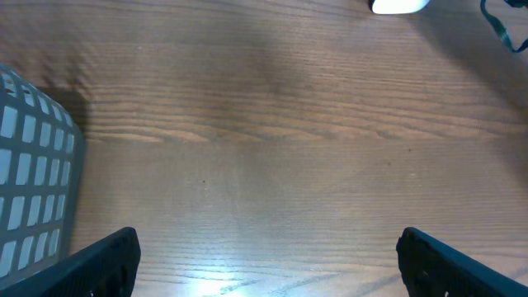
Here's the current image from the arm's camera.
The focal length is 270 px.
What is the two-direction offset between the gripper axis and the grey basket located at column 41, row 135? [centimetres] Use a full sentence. To line the gripper up with the grey basket located at column 41, row 135 in its own frame, it should move 21.0 centimetres to the left and 2.5 centimetres down.
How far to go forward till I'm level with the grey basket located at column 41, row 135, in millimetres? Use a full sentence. The forward distance from the fingertips along the approach axis to the grey basket located at column 41, row 135 is 157 millimetres.
